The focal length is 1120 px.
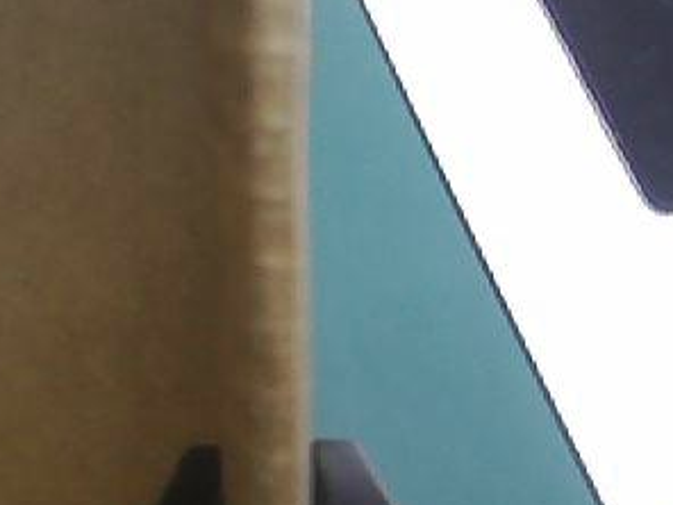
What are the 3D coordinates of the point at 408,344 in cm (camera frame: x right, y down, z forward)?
(2.4, 3.1, 38.7)

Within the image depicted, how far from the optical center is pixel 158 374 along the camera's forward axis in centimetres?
18.1

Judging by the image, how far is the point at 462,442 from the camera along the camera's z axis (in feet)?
1.242

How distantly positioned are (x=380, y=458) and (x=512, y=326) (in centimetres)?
6.7

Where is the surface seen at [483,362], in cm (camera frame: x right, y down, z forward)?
(5.0, 3.7, 38.8)

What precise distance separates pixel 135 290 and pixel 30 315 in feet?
0.059

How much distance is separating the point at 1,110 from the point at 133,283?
0.034m

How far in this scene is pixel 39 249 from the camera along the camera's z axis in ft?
0.575

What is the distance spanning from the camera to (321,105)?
409mm

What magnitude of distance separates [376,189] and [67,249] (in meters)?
0.236

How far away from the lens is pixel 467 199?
0.423m

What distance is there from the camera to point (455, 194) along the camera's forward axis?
41.1cm

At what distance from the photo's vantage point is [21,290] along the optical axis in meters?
0.177

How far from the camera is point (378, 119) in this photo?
412mm

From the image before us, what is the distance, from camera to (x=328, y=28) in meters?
0.419

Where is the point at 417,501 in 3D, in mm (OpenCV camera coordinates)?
(26, 81, 371)

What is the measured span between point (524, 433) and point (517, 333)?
0.115 ft

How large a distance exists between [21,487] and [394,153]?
24.5 cm
